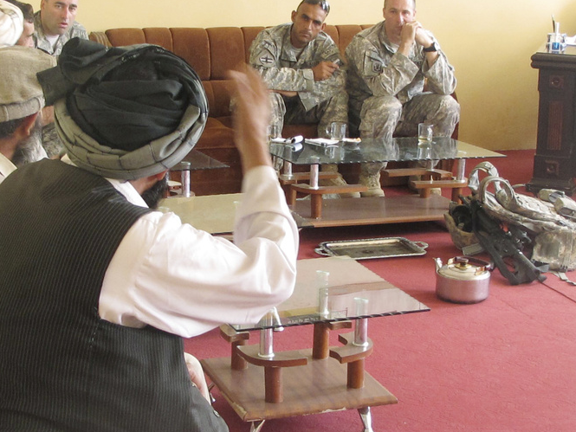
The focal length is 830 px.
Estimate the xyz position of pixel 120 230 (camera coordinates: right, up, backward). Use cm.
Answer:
(-23, -2, -112)

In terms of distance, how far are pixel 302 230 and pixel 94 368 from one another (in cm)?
326

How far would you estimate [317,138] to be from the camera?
205 inches

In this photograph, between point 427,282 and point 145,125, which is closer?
point 145,125

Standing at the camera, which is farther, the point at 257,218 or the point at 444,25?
the point at 444,25

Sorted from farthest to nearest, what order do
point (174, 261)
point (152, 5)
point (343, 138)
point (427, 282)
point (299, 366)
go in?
point (152, 5), point (343, 138), point (427, 282), point (299, 366), point (174, 261)

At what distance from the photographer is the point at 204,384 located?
5.72ft

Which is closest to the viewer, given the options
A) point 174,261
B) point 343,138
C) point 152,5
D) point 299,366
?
point 174,261

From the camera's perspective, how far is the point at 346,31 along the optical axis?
583cm

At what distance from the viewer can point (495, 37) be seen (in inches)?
257

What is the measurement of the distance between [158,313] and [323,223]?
3015mm

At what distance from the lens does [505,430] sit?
2.44 meters

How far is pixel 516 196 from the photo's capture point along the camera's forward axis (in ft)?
12.6

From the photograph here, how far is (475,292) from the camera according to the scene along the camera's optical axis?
11.1 ft

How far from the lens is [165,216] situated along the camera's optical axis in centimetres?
116

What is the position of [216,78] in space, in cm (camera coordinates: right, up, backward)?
(-48, 93, -560)

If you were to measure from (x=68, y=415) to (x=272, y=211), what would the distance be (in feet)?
1.42

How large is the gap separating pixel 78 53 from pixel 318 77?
3919 millimetres

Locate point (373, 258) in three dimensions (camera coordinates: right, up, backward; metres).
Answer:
(0.41, -0.20, -3.93)

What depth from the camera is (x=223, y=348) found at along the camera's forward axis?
293 cm

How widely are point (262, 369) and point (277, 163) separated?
2.29m

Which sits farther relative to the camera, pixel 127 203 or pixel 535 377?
pixel 535 377

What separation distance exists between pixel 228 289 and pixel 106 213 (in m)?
0.20
